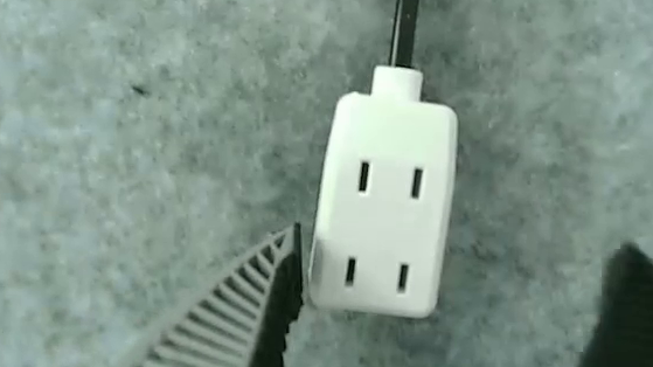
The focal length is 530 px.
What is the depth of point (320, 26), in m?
0.136
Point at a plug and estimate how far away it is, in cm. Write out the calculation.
Location: (388, 170)
Opposite edges: (370, 312), (403, 68)
Apparent size = √((403 − 370)² + (312 − 68)²) = 246 px
Actual size ≈ 5.7 cm
Depth = focal length × actual size ÷ apparent size = 530 × 5.7 ÷ 246 = 12.3 cm
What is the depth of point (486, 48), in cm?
14.2
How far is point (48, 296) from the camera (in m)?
0.130
